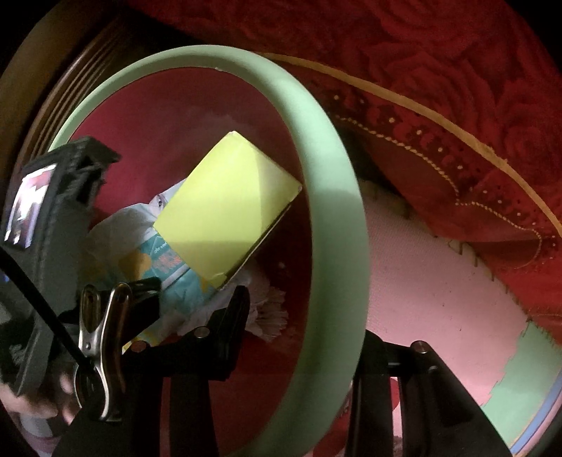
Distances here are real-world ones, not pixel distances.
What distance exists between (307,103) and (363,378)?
0.091m

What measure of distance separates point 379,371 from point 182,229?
0.097 meters

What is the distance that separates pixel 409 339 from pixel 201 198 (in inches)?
12.76

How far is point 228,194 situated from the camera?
90 millimetres

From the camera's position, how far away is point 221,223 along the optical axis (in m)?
0.091

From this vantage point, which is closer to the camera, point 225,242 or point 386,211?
point 225,242

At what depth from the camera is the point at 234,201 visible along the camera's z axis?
3.54 inches

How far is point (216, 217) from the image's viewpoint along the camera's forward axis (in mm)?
91

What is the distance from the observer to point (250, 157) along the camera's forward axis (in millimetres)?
89

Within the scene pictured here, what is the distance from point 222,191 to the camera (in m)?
0.090

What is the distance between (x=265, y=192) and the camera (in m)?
0.089

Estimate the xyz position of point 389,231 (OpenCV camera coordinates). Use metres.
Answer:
(0.154, -0.007, 0.274)

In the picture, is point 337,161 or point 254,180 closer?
point 337,161

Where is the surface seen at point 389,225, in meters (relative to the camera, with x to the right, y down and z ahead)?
(0.154, -0.015, 0.275)

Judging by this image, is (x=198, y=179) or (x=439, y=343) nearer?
(x=198, y=179)

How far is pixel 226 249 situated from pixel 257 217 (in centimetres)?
2.0

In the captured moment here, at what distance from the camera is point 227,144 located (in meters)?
0.088
